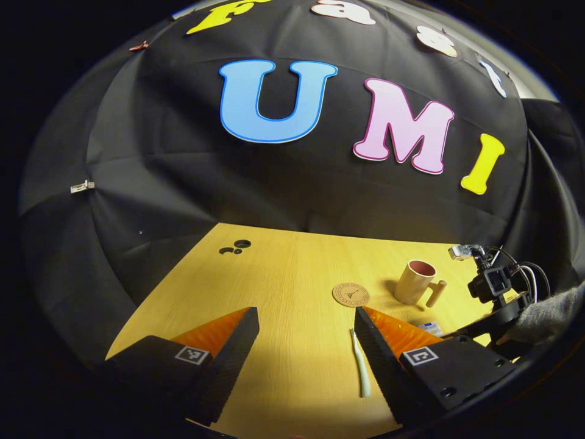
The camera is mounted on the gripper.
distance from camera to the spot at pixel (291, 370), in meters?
~0.214 m.
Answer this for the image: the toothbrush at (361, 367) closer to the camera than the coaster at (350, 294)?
Yes.
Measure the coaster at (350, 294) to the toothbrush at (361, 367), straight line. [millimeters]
~214 mm.
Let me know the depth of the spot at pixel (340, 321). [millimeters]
~327 mm.
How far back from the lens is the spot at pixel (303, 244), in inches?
~25.1 in.
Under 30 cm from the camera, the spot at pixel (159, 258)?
No.
